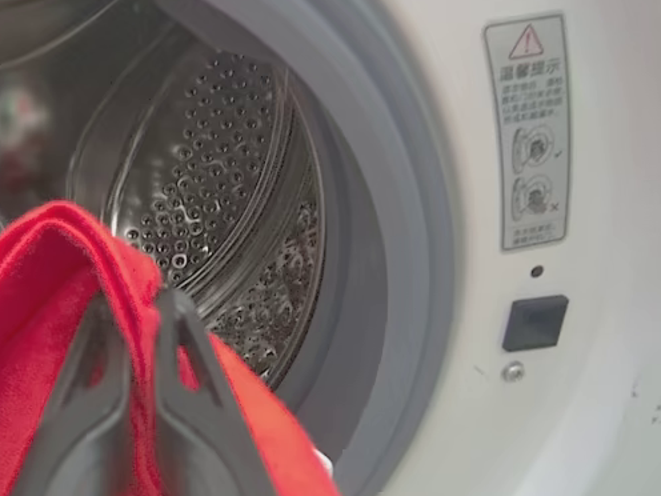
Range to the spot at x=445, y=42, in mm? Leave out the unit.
197
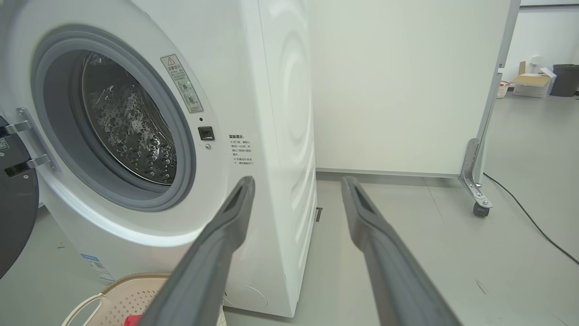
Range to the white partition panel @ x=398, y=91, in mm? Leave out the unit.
757
